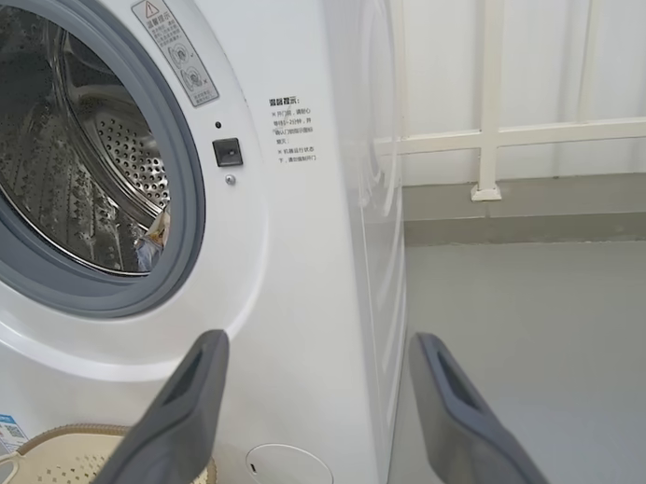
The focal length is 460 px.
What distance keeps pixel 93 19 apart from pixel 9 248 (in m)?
0.309

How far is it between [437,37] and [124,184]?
28.47 inches

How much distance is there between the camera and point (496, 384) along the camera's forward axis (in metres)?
0.704

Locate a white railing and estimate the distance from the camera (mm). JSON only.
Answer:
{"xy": [641, 127], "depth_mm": 1009}

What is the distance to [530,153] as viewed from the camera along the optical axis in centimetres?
115.5

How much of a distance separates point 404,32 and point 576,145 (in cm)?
50.1

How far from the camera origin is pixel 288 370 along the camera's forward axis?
17.34 inches

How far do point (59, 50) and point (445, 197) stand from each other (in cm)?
88.3

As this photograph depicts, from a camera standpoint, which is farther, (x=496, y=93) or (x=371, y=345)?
(x=496, y=93)

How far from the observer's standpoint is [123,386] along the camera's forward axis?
51.0cm

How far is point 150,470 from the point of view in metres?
0.062

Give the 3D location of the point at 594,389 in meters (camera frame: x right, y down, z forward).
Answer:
(0.402, 0.219, 0.670)

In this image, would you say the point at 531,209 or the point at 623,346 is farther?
the point at 531,209

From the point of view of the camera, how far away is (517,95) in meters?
1.057

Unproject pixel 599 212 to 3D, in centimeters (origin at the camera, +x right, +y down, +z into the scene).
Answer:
(59.8, -6.4, 100.1)

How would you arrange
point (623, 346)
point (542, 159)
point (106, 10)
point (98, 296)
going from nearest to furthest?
point (106, 10) → point (98, 296) → point (623, 346) → point (542, 159)

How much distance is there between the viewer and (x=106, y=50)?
1.134ft

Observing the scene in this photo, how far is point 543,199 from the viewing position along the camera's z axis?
1.102m
